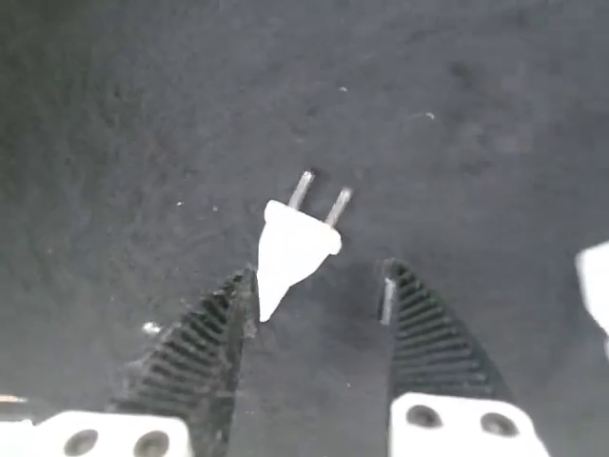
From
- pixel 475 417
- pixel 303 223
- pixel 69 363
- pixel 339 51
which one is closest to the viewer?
pixel 475 417

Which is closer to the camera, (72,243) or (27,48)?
(27,48)

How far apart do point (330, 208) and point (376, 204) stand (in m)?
0.014

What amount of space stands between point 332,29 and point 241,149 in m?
0.042

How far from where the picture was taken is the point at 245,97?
121 millimetres

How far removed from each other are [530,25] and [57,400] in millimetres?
210

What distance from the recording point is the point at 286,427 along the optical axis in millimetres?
181

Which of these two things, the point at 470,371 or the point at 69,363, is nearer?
the point at 470,371

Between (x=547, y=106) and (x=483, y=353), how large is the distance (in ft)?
0.239

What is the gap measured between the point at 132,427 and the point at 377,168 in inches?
3.62

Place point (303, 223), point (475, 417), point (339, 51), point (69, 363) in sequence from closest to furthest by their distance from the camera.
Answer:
point (475, 417) → point (339, 51) → point (303, 223) → point (69, 363)

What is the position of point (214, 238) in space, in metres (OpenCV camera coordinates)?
(-0.028, 0.006, 0.142)

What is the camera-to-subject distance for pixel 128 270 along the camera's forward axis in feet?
0.485

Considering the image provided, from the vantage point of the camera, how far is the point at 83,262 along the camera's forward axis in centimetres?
14.6

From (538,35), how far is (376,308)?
9.6cm

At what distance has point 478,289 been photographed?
0.492ft

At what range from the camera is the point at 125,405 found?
0.080 m

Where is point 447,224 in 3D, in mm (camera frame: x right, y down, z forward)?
(47, 1, 138)

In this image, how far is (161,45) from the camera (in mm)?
115

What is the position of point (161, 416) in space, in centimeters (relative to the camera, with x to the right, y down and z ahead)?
(-2.5, 3.5, 7.9)

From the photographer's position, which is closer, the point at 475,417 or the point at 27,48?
the point at 475,417

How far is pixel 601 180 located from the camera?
132mm

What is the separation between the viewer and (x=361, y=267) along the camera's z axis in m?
0.146
